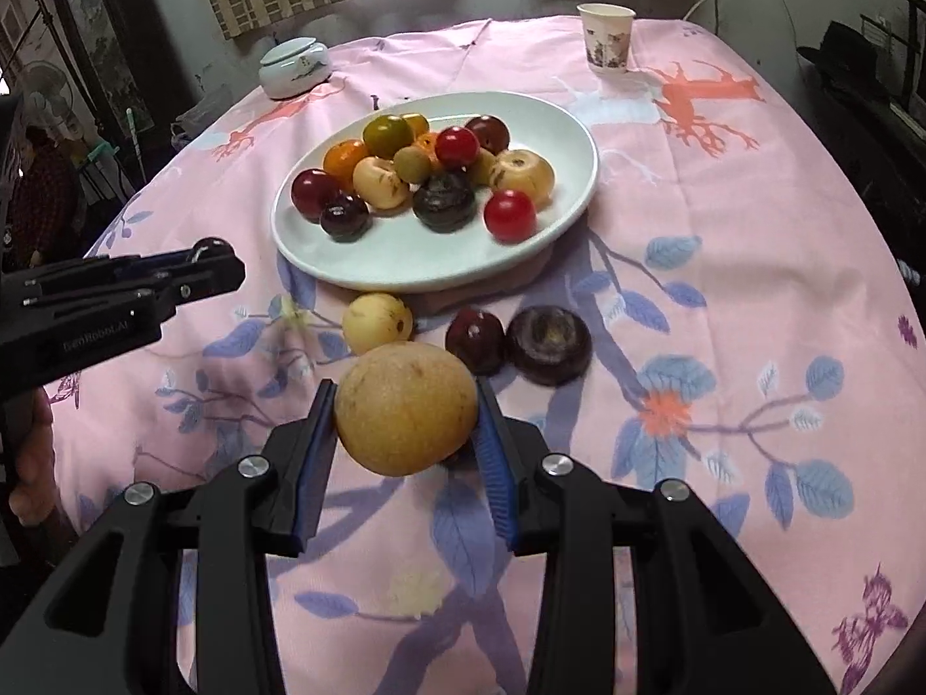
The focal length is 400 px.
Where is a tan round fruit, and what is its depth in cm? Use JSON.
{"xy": [406, 402], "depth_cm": 10.4}
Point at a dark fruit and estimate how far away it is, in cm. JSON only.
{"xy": [549, 340], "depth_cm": 18.8}
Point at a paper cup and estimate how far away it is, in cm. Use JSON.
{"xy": [607, 23], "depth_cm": 35.3}
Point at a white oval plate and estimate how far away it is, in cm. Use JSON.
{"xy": [399, 254], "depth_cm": 27.6}
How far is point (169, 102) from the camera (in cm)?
144.1
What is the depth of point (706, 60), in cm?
36.1
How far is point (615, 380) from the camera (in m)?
0.180
